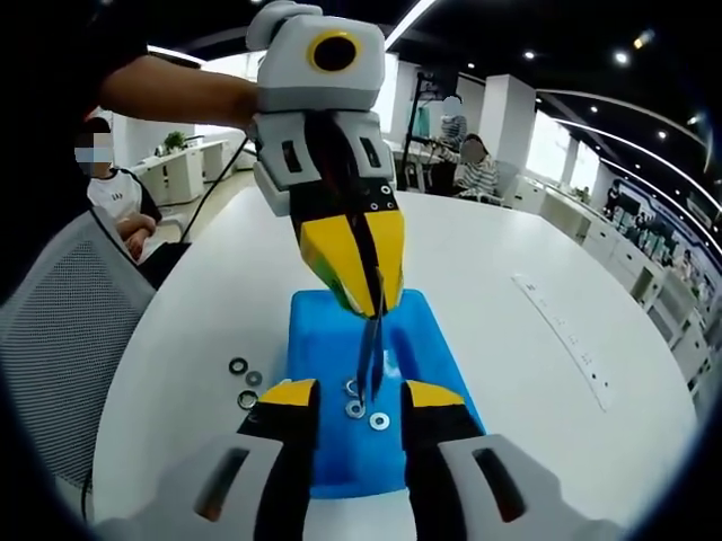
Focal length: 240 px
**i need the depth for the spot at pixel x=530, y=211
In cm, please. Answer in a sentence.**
The spot at pixel x=530, y=211 has a depth from the camera of 245.2 centimeters.

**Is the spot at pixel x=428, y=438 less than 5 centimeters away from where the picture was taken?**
nope

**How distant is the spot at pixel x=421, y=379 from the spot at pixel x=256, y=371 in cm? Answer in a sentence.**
Going straight from the spot at pixel x=256, y=371 to the spot at pixel x=421, y=379 covers 15.0 centimeters.

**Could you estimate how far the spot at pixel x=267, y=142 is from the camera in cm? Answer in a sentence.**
The estimated depth of the spot at pixel x=267, y=142 from the camera is 10.7 centimeters.

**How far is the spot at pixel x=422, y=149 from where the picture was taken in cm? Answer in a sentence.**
The estimated depth of the spot at pixel x=422, y=149 from the camera is 194.8 centimeters.

